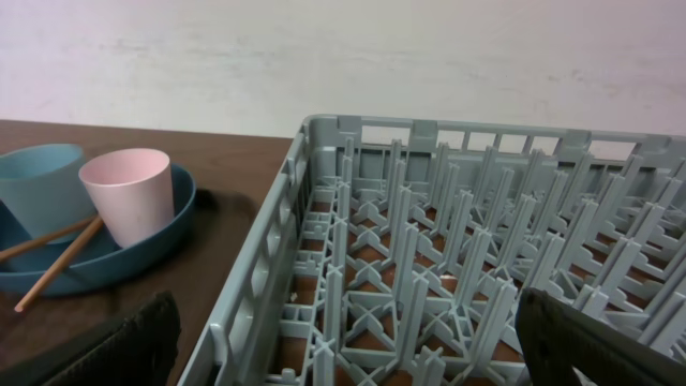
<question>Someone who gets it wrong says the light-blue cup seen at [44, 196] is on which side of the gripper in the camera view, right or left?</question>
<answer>right</answer>
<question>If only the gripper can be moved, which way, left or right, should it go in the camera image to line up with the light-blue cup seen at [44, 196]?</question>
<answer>left</answer>
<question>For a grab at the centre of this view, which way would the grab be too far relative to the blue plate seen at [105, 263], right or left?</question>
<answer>right</answer>
